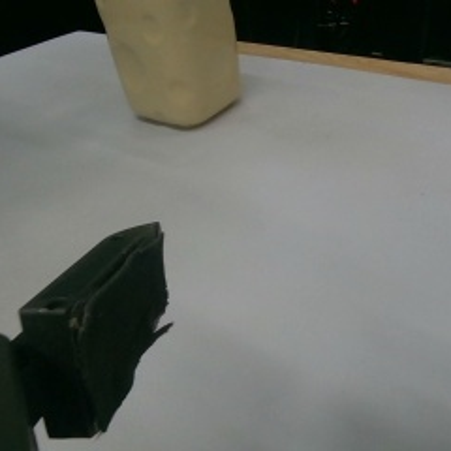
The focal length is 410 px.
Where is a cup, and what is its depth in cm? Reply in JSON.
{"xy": [171, 57], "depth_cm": 30.3}
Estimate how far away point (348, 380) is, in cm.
16.8
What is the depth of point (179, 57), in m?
0.30
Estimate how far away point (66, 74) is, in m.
0.48
